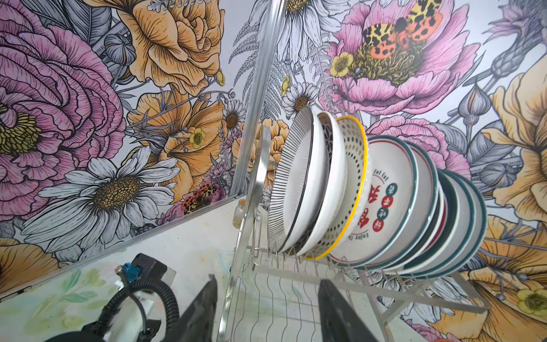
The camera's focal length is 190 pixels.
Q1. Up-down offset from the TCP line to the yellow-rimmed dotted plate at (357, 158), per the wrist camera?
A1. up by 0.9 centimetres

Q2. Tool tip moves 20 centimetres along its heading. Still short of the yellow-rimmed dotted plate afterwards? Answer yes or no.
A2. no

Q3. Which way, and how far, should the hand shift sideways to be centered on the yellow-rimmed dotted plate?
A3. right by 10.1 centimetres

